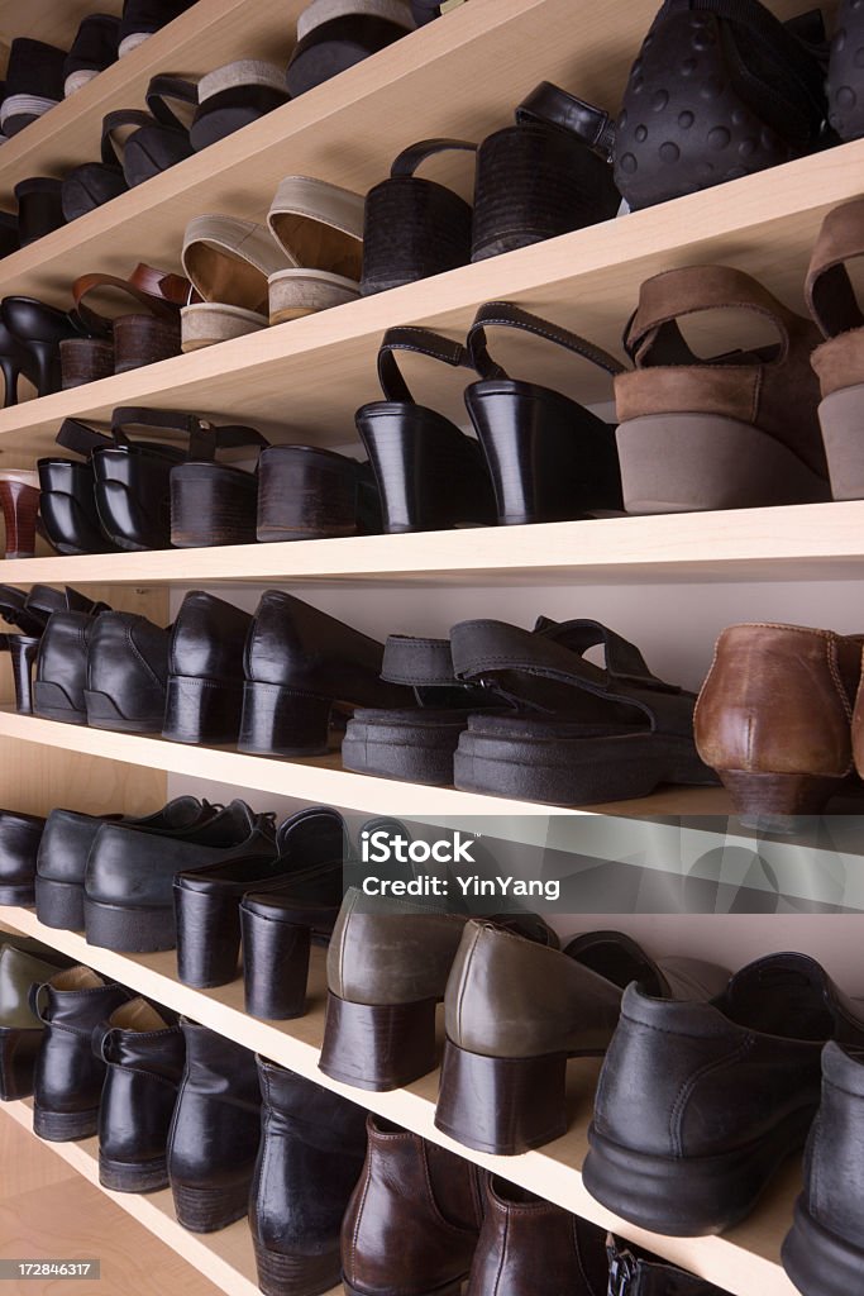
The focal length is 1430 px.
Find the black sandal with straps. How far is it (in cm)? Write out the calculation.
Location: (571, 716)
Opposite edges: (456, 676), (712, 771)
Apparent span = √((712 - 456)² + (771 - 676)²) = 273 px
Actual span ≈ 15.9 cm
Depth = focal length · actual span / apparent span = 1430 · 15.9 / 273 = 83.3 cm
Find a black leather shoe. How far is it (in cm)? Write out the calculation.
Location: (294, 915)
Opposite edges: (261, 1016), (328, 809)
Apparent span = √((328 - 261)² + (1016 - 809)²) = 218 px
Actual span ≈ 15.2 cm
Depth = focal length · actual span / apparent span = 1430 · 15.2 / 218 = 99.7 cm
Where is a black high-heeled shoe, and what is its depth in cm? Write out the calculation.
Location: (423, 447)
Opposite edges: (394, 328), (440, 528)
Apparent span = √((440 - 394)² + (528 - 328)²) = 205 px
Actual span ≈ 13.1 cm
Depth = focal length · actual span / apparent span = 1430 · 13.1 / 205 = 91.4 cm
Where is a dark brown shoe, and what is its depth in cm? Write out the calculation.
Location: (539, 1028)
Opposite edges: (435, 1111), (638, 946)
Apparent span = √((638 - 435)² + (1111 - 946)²) = 262 px
Actual span ≈ 14.9 cm
Depth = focal length · actual span / apparent span = 1430 · 14.9 / 262 = 81.3 cm
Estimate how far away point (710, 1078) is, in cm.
73.5
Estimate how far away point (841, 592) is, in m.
0.91
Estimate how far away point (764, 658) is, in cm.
73.2
